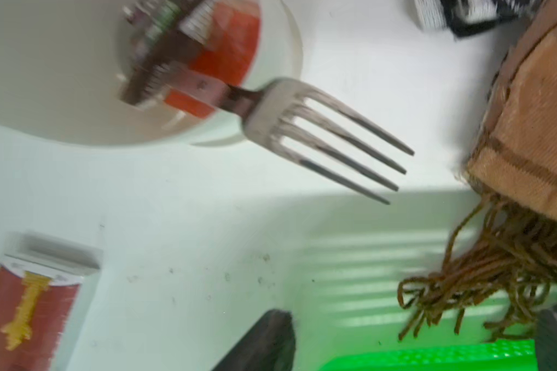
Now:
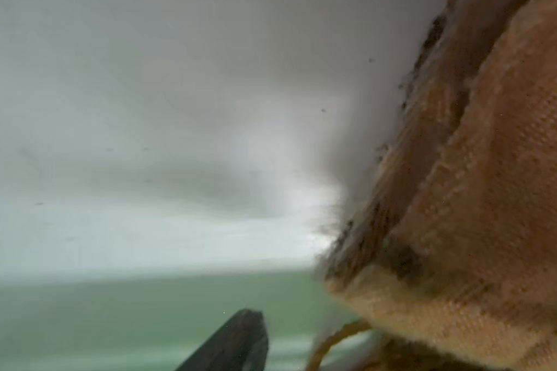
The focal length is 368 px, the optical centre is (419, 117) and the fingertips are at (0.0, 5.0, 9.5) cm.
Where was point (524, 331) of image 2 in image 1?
[544, 182]
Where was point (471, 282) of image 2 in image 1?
[521, 158]
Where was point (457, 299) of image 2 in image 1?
[516, 165]
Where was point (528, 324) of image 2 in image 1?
[545, 178]
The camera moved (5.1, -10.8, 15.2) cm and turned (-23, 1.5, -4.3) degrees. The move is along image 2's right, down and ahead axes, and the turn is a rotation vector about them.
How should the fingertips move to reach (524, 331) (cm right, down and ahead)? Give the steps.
In image 1: (544, 182)
Lens distortion: small
With the camera's turn undone = (544, 182) rotated by (23, -1.5, 4.3) degrees = (534, 41)
Parallax in y = 41 - 331 = -290 px
Pixels from centre = 41 - 117 = -76 px
Depth = (focal length * move down - pixels from centre * move ahead) / parallax = (368 * (-10.8) - (-76) * 15.2) / (-290) = (-3974.4 - (-1155.2)) / (-290) = -2819.2 / (-290) = 9.7 cm
Right of the camera ≈ 2.8 cm
Down from the camera ≈ 5.3 cm
From the fingertips = (right, down, depth) - fingertips = (2.8, 5.3, 9.7) - (0.0, 5.0, 9.5) = (2.8, 0.3, 0.2) cm
Would the fingertips close on that exact spot? maybe
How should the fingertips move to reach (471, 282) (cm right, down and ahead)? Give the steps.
In image 1: (521, 158)
Lens distortion: small
With the camera's turn undone = (521, 158) rotated by (23, -1.5, 4.3) degrees = (516, 15)
Parallax in y = 15 - 282 = -267 px
Pixels from centre = 15 - 117 = -102 px
Depth = (focal length * move down - pixels from centre * move ahead) / parallax = (368 * (-10.8) - (-102) * 15.2) / (-267) = (-3974.4 - (-1550.4)) / (-267) = -2424 / (-267) = 9.1 cm
Right of the camera ≈ 1.3 cm
Down from the camera ≈ 3.8 cm
From the fingertips = (right, down, depth) - fingertips = (1.3, 3.8, 9.1) - (0.0, 5.0, 9.5) = (1.3, -1.2, -0.4) cm
Would the fingertips close on that exact spot? maybe
